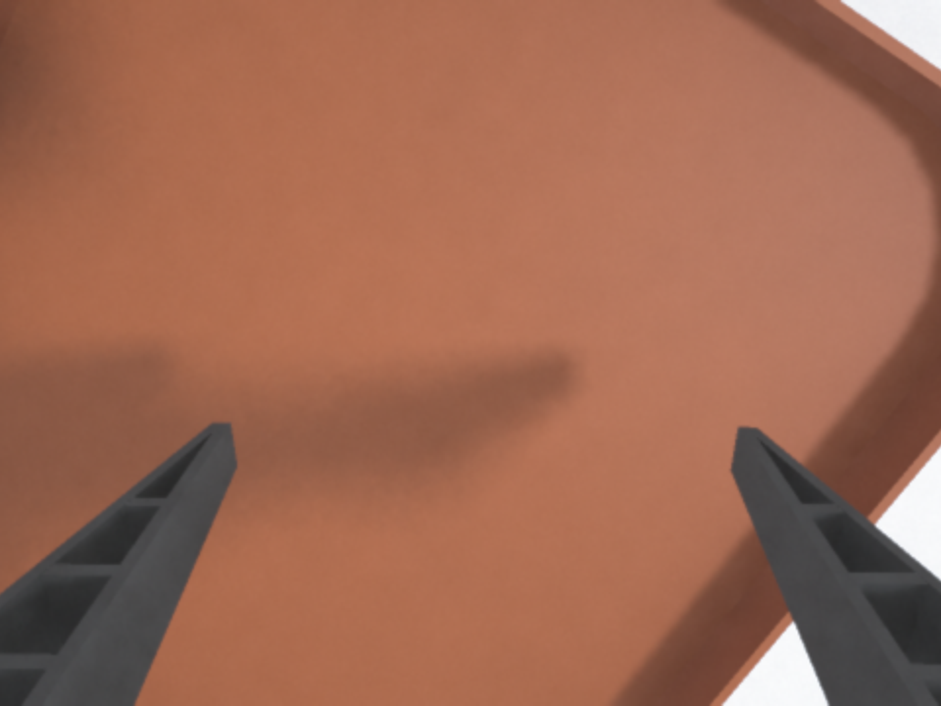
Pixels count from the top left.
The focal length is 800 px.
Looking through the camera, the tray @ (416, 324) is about 20.3 centimeters away.
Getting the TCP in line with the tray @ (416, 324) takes 1.7 centimeters left and 0.2 centimeters up.
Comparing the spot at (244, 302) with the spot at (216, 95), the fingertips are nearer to the spot at (244, 302).
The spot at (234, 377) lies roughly 8.6 centimeters from the fingertips.
